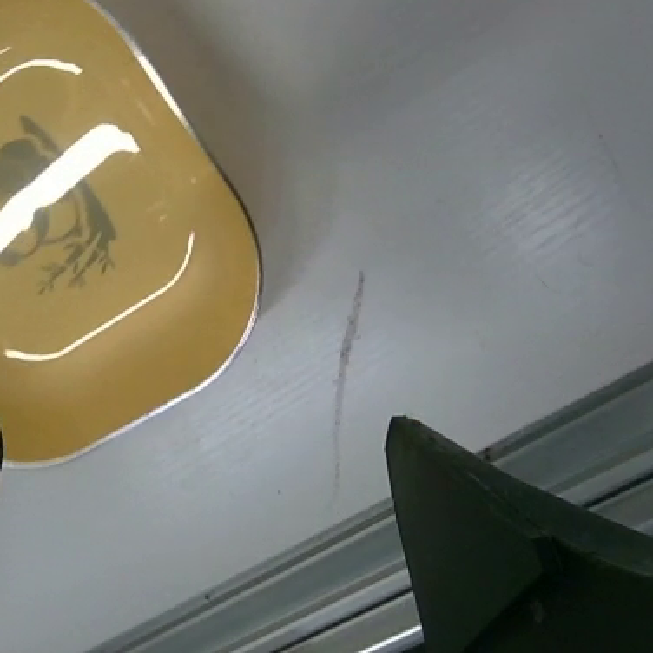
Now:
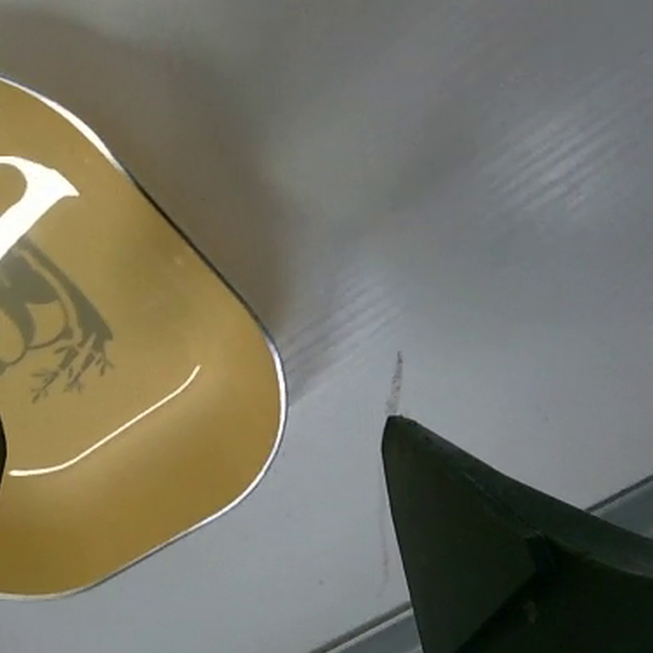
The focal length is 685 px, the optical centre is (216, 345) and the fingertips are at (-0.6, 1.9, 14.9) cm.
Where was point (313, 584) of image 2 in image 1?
[272, 493]
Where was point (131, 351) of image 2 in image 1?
[130, 251]
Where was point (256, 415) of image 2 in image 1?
[235, 308]
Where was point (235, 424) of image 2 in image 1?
[215, 319]
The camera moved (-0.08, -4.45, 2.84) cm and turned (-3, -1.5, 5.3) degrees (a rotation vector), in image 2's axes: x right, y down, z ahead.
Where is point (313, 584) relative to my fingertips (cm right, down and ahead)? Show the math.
In image 1: (272, 493)
Lens distortion: small
Without the rotation = (272, 493) rotated by (3, 1.5, -5.3) degrees = (301, 450)
Shift in y = 450 - 584 = -134 px
Pixels from centre = 450 - 345 = 105 px
Depth = (focal length * move down - pixels from centre * move ahead) / shift = (685 * (-4.45) - 105 * 2.84) / (-134) = (-3048.25 - 298.2) / (-134) = -3346.45 / (-134) = 25.0 cm
Right of the camera = (x - centre x) * depth / focal length = (313 - 216) * 25.0 / 685 = 3.5 cm
Down from the camera = (y - centre y) * depth / focal length = (584 - 345) * 25.0 / 685 = 8.7 cm
From the fingertips = (right, down, depth) - fingertips = (3.5, 8.7, 25.0) - (-0.6, 1.9, 14.9) = (4.1, 6.8, 10.1) cm
Between the fingers? no
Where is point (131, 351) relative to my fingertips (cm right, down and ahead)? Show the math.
In image 1: (130, 251)
Lens distortion: small
Without the rotation = (130, 251) rotated by (3, 1.5, -5.3) degrees = (137, 222)
Shift in y = 222 - 351 = -129 px
Pixels from centre = 222 - 345 = -123 px
Depth = (focal length * move down - pixels from centre * move ahead) / shift = (685 * (-4.45) - (-123) * 2.84) / (-129) = (-3048.25 - (-349.32)) / (-129) = -2698.93 / (-129) = 20.9 cm
Right of the camera = (x - centre x) * depth / focal length = (131 - 216) * 20.9 / 685 = -2.6 cm
Down from the camera = (y - centre y) * depth / focal length = (351 - 345) * 20.9 / 685 = 0.2 cm
From the fingertips = (right, down, depth) - fingertips = (-2.6, 0.2, 20.9) - (-0.6, 1.9, 14.9) = (-2.0, -1.7, 6.0) cm
Between the fingers? no
